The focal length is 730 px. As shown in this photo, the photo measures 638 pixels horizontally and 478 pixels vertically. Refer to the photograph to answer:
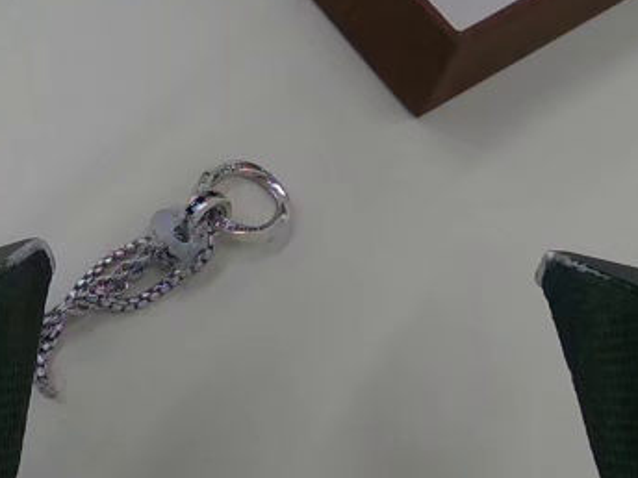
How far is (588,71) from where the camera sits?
0.186 m

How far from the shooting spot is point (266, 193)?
6.13 inches

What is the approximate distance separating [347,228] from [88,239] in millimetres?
54

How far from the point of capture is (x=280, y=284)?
0.485 ft

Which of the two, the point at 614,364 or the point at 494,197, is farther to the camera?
the point at 494,197

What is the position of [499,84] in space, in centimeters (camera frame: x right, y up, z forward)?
(4.3, 3.8, 17.9)

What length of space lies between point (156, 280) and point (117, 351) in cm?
1.6

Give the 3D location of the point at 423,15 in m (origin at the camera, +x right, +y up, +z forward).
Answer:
(0.021, 0.046, 0.150)

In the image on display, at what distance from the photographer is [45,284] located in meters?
0.096

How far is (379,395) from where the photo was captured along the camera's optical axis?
0.140 metres

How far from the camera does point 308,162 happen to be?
0.161 m

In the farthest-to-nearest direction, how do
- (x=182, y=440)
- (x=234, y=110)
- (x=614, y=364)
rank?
1. (x=234, y=110)
2. (x=182, y=440)
3. (x=614, y=364)

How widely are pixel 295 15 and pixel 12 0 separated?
68 millimetres

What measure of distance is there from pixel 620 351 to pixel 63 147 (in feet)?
0.375

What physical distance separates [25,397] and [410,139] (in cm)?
10.7

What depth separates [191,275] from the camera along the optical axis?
14.5 cm

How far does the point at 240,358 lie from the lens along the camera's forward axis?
0.140m

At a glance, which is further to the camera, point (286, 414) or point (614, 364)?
point (286, 414)

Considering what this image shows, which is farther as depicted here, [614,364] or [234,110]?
[234,110]

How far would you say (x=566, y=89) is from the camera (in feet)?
0.598

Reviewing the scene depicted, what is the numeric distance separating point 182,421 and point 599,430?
0.072 metres

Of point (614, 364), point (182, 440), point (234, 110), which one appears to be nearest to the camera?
point (614, 364)

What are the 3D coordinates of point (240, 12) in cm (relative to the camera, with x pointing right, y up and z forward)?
(-2.0, 5.6, 17.4)
